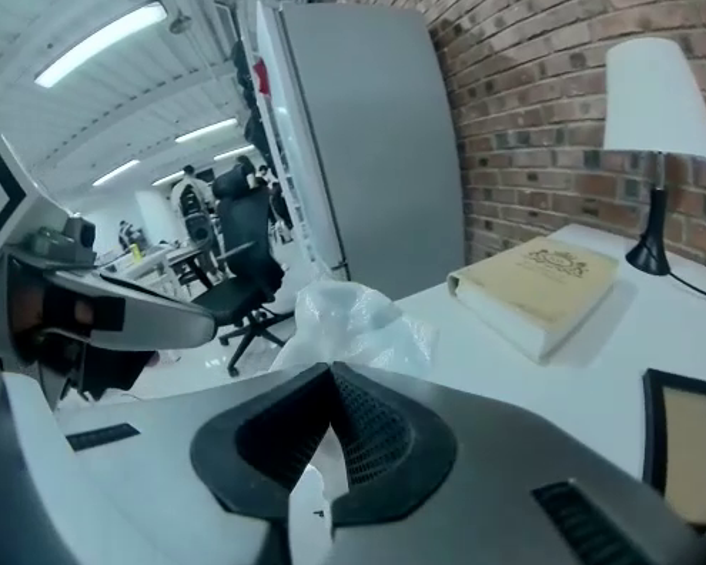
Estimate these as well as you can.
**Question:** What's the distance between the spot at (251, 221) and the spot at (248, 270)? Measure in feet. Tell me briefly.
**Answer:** Looks like 1.1 feet.

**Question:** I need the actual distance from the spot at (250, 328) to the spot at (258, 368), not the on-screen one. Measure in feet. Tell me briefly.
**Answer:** They're about 0.9 feet apart.

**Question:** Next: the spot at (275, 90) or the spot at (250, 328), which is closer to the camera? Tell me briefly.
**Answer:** That would be the spot at (275, 90).

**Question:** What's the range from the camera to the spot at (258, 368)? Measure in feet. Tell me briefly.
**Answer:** 4.1 feet or so.

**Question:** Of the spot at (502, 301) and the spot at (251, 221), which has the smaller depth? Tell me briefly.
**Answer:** The closer one is the spot at (502, 301).

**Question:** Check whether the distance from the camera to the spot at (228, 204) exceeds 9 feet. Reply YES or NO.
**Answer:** NO

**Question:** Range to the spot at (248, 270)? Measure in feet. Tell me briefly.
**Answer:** Its depth is about 3.6 feet.

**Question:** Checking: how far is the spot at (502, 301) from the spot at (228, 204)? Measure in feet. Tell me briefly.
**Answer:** ~5.0 feet

